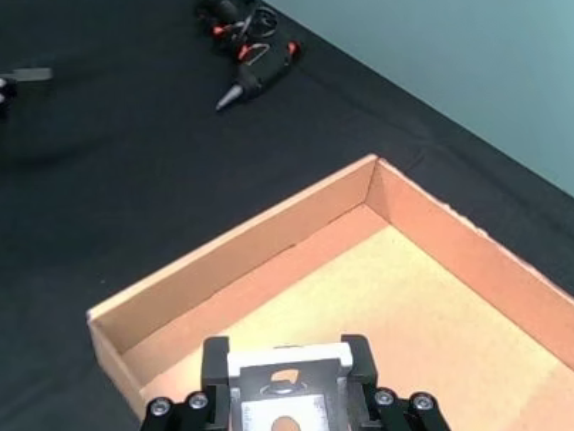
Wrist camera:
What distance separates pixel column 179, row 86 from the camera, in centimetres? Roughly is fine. 45
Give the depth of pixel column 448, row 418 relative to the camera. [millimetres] 289
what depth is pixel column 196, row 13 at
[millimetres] 486
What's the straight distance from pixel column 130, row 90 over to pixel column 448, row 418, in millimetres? 326
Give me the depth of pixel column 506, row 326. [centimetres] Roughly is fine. 33
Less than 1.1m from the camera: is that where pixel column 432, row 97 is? yes
